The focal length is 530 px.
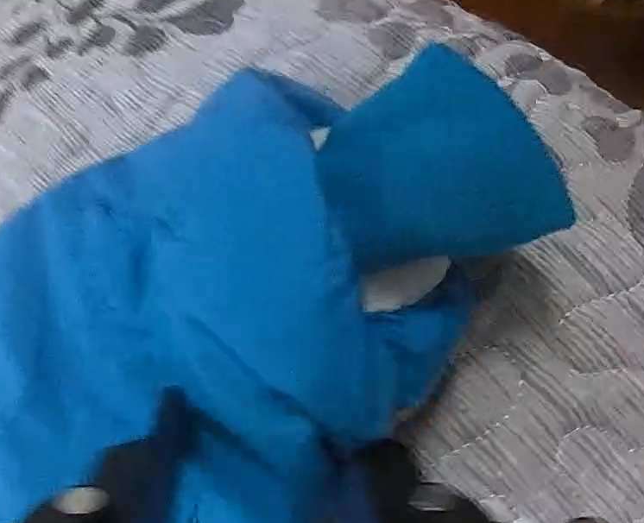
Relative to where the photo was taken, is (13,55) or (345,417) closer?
(345,417)

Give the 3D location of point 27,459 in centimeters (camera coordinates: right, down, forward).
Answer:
(-7.9, 5.5, 12.1)

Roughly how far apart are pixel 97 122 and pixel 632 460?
0.696 feet

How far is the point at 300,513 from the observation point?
99 mm

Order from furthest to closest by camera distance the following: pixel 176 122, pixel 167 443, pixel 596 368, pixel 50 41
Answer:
pixel 50 41, pixel 176 122, pixel 596 368, pixel 167 443

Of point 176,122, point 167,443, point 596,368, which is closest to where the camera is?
point 167,443

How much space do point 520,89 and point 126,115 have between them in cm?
14.3

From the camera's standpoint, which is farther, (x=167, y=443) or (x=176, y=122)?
(x=176, y=122)

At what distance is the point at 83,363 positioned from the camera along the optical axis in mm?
131

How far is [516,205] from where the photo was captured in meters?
0.102

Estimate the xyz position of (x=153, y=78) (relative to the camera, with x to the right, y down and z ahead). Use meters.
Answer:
(-0.065, -0.073, 0.194)

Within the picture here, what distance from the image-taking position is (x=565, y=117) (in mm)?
151

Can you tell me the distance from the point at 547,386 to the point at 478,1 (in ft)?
3.575

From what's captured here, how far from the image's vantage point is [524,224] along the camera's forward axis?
10.4cm

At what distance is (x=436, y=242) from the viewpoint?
0.104m

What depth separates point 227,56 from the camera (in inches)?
7.50

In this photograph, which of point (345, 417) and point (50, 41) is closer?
point (345, 417)

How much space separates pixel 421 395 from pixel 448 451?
0.057 feet

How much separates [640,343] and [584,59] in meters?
0.979

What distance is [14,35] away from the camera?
239 mm

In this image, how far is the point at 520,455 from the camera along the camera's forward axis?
0.119 m

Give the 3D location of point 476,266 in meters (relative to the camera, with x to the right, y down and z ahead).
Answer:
(0.042, 0.001, 0.139)

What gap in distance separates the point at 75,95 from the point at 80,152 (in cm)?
3.5
